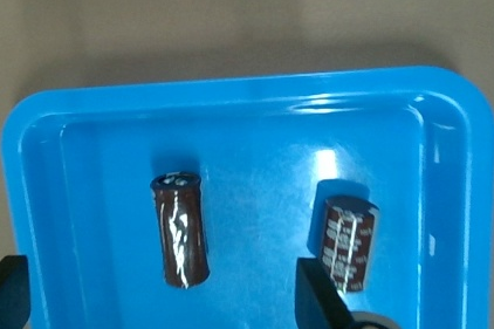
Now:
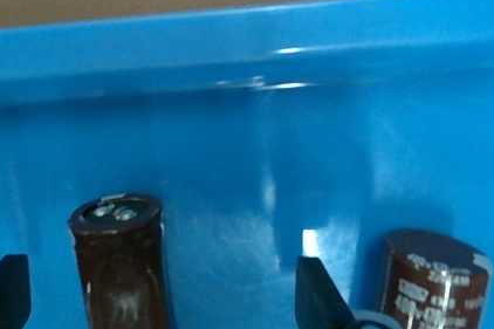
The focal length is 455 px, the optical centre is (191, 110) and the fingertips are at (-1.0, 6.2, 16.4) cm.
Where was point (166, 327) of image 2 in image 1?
[202, 247]
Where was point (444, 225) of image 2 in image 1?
[362, 193]
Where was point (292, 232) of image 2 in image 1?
[274, 196]
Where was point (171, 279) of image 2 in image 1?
[206, 220]
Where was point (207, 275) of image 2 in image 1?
[227, 219]
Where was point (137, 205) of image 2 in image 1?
[187, 178]
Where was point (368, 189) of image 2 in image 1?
[317, 172]
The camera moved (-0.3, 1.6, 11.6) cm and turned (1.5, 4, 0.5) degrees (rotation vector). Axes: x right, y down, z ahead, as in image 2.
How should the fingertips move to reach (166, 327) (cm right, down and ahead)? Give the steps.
In image 1: (202, 247)
Lens distortion: small
With the camera's turn undone = (202, 247) rotated by (-1.5, -4, -0.5) degrees = (171, 260)
Shift in y = 260 - 327 = -67 px
Pixels from centre = 260 - 110 = 150 px
Depth = (focal length · move down - pixels from centre · move ahead) / shift = (455 · 1.6 - 150 · 11.6) / (-67) = (728 - 1740) / (-67) = -1012 / (-67) = 15.1 cm
Right of the camera = (x - centre x) · depth / focal length = (166 - 191) · 15.1 / 455 = -0.8 cm
Down from the camera = (y - centre y) · depth / focal length = (327 - 110) · 15.1 / 455 = 7.2 cm
From the fingertips = (right, down, depth) - fingertips = (-0.8, 7.2, 15.1) - (-1.0, 6.2, 16.4) = (0.2, 1.0, -1.3) cm
Would closing now pinch that exact spot? yes
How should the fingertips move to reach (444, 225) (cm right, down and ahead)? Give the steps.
In image 1: (362, 193)
Lens distortion: small
With the camera's turn undone = (362, 193) rotated by (-1.5, -4, -0.5) degrees = (328, 202)
Shift in x = 328 - 444 = -116 px
Pixels from centre = 328 - 191 = 137 px
Depth = (focal length · move right - pixels from centre · move ahead) / shift = (455 · (-0.3) - 137 · 11.6) / (-116) = (-136.5 - 1589.2) / (-116) = -1725.7 / (-116) = 14.9 cm
Right of the camera = (x - centre x) · depth / focal length = (444 - 191) · 14.9 / 455 = 8.3 cm
Down from the camera = (y - centre y) · depth / focal length = (225 - 110) · 14.9 / 455 = 3.8 cm
From the fingertips = (right, down, depth) - fingertips = (8.3, 3.8, 14.9) - (-1.0, 6.2, 16.4) = (9.3, -2.4, -1.5) cm
Would closing now pinch that exact spot? no
